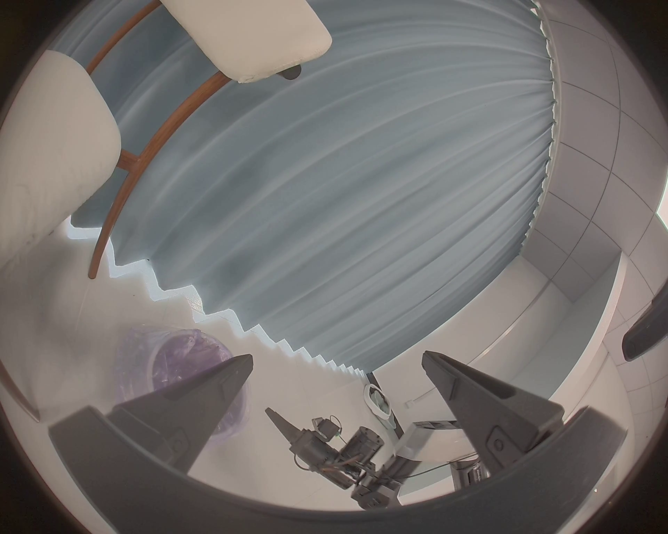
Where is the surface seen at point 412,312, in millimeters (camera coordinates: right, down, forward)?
(615, 351, 1319)

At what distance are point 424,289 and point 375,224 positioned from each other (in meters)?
0.723

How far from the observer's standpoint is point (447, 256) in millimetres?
1007

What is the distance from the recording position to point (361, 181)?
56.9cm

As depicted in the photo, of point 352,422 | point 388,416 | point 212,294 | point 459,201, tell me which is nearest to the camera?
point 212,294

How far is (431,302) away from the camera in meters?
1.345

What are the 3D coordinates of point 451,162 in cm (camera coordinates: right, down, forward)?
(52.7, -46.8, 65.2)

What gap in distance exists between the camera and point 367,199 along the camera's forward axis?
565 millimetres

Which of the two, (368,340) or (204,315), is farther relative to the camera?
(368,340)

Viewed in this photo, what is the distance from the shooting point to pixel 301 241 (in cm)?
57.6

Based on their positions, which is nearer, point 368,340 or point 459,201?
point 459,201

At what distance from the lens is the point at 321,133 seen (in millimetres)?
413

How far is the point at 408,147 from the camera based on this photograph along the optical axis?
54.3cm

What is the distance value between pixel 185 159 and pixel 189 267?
0.332 metres

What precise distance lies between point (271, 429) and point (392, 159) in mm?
1101

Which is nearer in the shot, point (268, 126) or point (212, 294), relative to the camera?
point (268, 126)

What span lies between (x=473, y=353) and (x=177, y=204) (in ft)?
8.721

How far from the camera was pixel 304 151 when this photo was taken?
0.419m

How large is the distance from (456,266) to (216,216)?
140.9cm

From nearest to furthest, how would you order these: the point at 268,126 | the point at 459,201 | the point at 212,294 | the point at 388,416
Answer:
the point at 268,126 < the point at 212,294 < the point at 459,201 < the point at 388,416

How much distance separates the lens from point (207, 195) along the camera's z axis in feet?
1.421

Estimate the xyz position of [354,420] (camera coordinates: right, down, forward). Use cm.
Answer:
(15.6, 114.4, 109.5)

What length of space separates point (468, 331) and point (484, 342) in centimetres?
24.4
